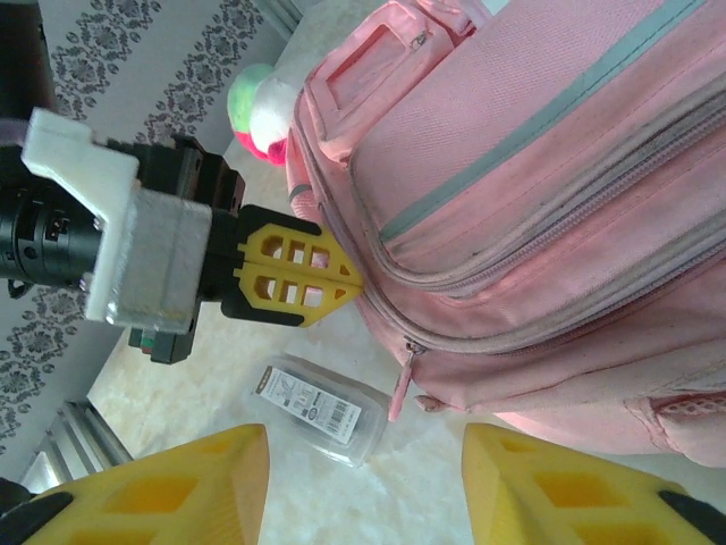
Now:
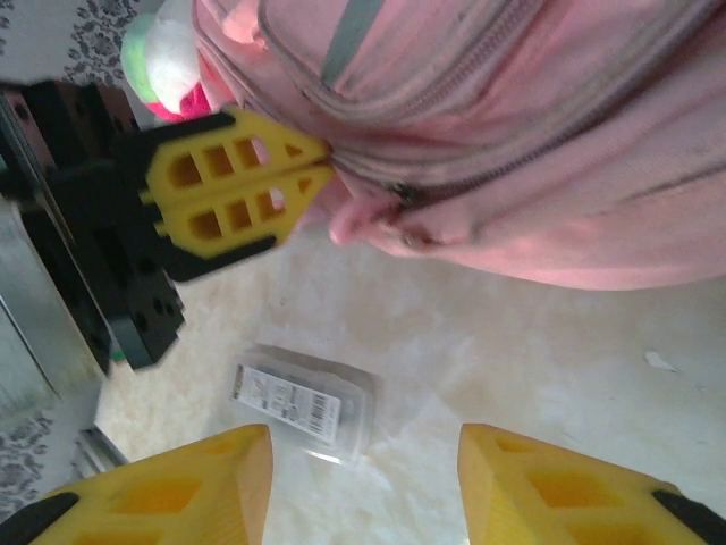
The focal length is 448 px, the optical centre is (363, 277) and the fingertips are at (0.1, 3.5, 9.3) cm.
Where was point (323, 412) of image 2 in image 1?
[343, 417]
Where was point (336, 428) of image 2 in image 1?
[351, 432]
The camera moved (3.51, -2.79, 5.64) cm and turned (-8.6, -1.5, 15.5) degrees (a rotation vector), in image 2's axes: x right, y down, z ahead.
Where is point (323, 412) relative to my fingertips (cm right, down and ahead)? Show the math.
In image 1: (343, 417)
Lens distortion: small
With the camera's turn undone = (343, 417) rotated by (8.6, 1.5, -15.5) degrees = (383, 345)
Parallax in y = 345 - 412 = -67 px
Pixels from centre = 345 - 277 = 68 px
Depth = (focal length * move down - pixels from centre * move ahead) / parallax = (448 * (-2.79) - 68 * 5.64) / (-67) = (-1249.92 - 383.52) / (-67) = -1633.44 / (-67) = 24.4 cm
Right of the camera = (x - centre x) * depth / focal length = (323 - 363) * 24.4 / 448 = -2.2 cm
Down from the camera = (y - centre y) * depth / focal length = (412 - 277) * 24.4 / 448 = 7.4 cm
Offset = (right, down, depth) - fingertips = (-2.2, 7.4, 24.4) - (0.1, 3.5, 9.3) = (-2.3, 3.9, 15.1) cm
Between the fingers? no
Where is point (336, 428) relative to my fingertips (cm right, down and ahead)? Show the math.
In image 1: (351, 432)
Lens distortion: small
With the camera's turn undone = (351, 432) rotated by (8.6, 1.5, -15.5) degrees = (394, 357)
Parallax in y = 357 - 428 = -71 px
Pixels from centre = 357 - 277 = 80 px
Depth = (focal length * move down - pixels from centre * move ahead) / parallax = (448 * (-2.79) - 80 * 5.64) / (-71) = (-1249.92 - 451.2) / (-71) = -1701.12 / (-71) = 24.0 cm
Right of the camera = (x - centre x) * depth / focal length = (336 - 363) * 24.0 / 448 = -1.4 cm
Down from the camera = (y - centre y) * depth / focal length = (428 - 277) * 24.0 / 448 = 8.1 cm
Offset = (right, down, depth) - fingertips = (-1.4, 8.1, 24.0) - (0.1, 3.5, 9.3) = (-1.5, 4.6, 14.7) cm
Between the fingers? no
